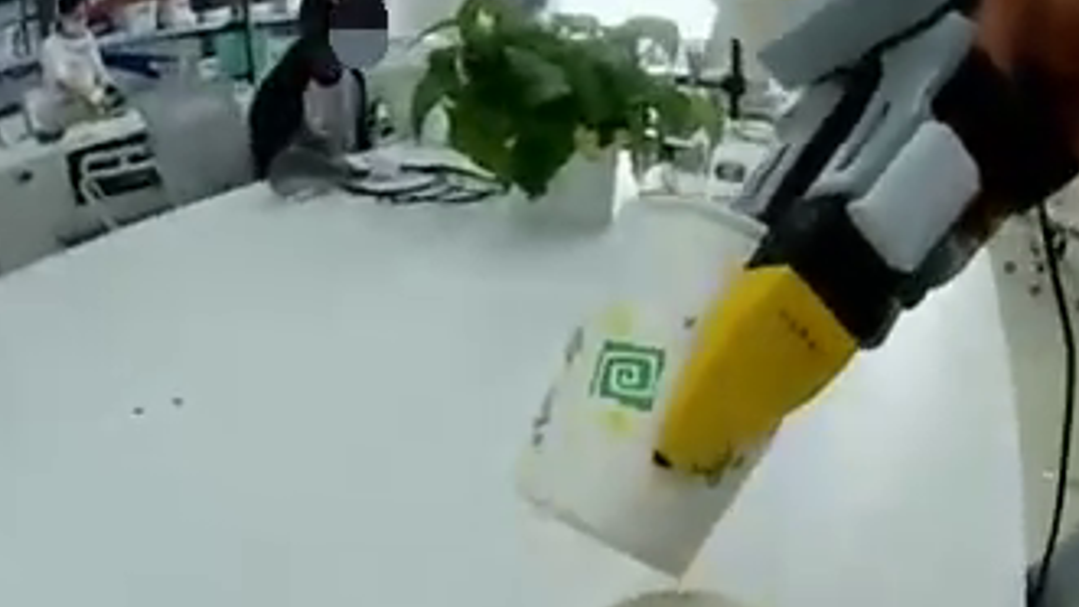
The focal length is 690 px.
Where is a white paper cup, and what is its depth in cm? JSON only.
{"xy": [588, 471], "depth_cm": 16.4}
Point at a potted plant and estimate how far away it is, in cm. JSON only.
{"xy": [546, 96], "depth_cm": 72.1}
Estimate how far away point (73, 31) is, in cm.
332.3
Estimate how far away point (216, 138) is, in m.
1.88
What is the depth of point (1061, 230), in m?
2.86
